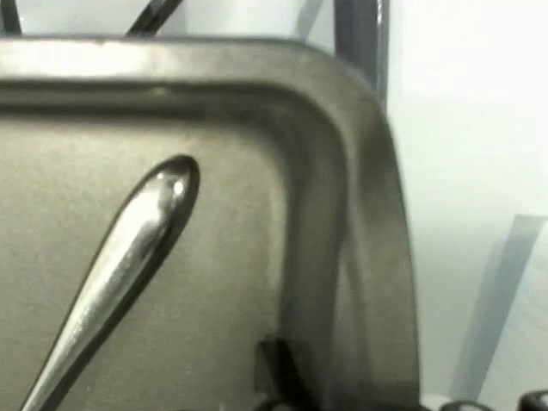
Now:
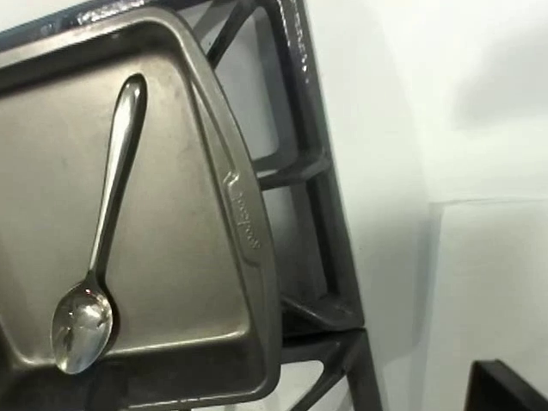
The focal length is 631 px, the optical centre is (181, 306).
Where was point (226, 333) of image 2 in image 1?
hidden
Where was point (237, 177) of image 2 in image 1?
hidden
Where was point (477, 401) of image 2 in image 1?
on the gripper
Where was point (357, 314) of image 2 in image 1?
hidden
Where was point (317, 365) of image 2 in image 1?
out of view
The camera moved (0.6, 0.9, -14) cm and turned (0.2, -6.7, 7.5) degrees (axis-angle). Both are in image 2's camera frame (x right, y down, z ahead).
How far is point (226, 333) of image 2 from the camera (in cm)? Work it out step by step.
In image 1: hidden, so can't triangulate
Estimated depth ≈ 43.5 cm
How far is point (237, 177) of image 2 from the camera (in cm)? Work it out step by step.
In image 1: hidden, so can't triangulate
Estimated depth ≈ 31.9 cm
